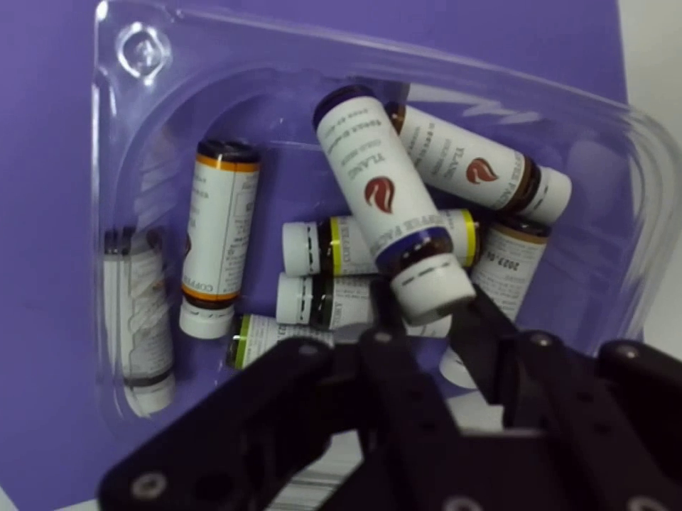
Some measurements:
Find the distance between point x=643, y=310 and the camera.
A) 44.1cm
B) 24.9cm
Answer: B)
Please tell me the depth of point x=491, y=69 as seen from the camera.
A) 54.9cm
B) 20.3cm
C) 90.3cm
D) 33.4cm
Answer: B)
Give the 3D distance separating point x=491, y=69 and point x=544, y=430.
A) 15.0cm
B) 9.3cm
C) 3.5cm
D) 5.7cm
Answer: A)
